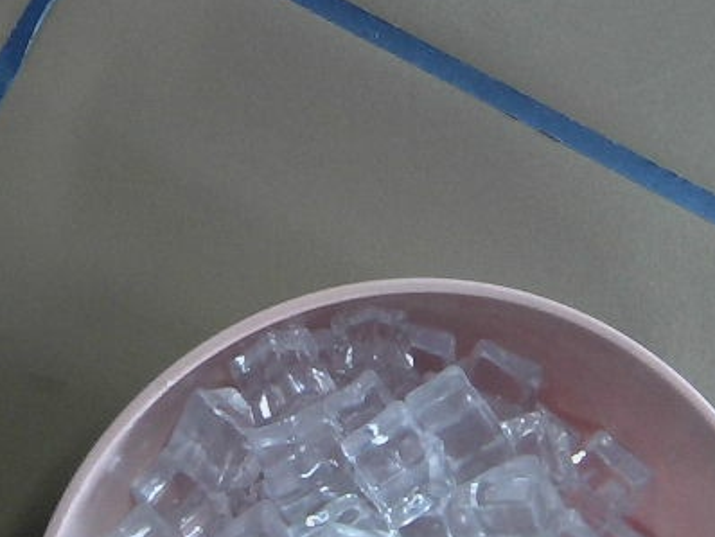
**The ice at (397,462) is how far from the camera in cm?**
23.3

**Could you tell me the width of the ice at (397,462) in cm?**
2.5

